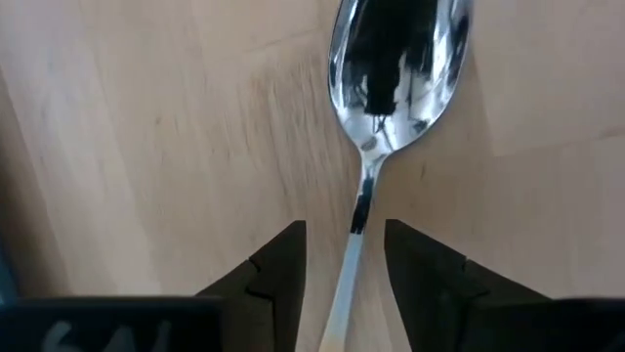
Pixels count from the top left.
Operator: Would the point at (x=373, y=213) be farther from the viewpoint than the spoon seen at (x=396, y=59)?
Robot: Yes
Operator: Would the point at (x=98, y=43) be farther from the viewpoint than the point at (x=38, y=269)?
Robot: No
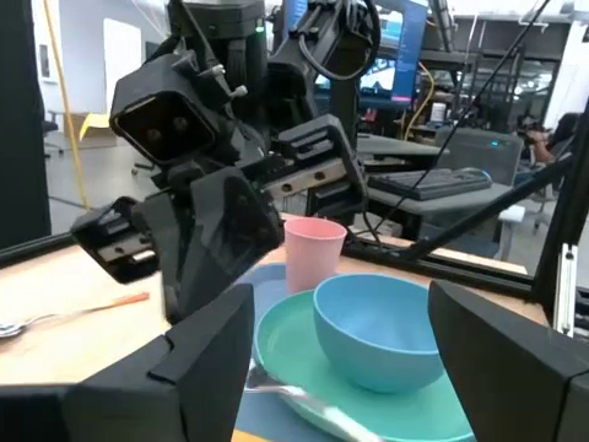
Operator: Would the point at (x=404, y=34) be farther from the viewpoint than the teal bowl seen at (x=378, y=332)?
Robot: Yes
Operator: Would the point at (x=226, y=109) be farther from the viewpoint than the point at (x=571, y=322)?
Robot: No
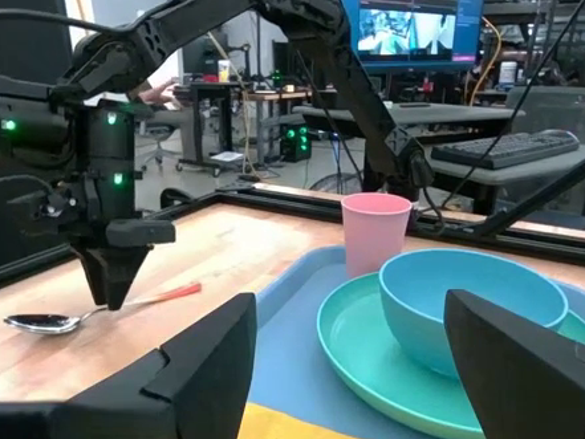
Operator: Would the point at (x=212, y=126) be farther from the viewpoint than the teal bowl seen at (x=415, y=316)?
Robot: Yes
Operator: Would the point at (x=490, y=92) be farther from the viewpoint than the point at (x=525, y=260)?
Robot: Yes
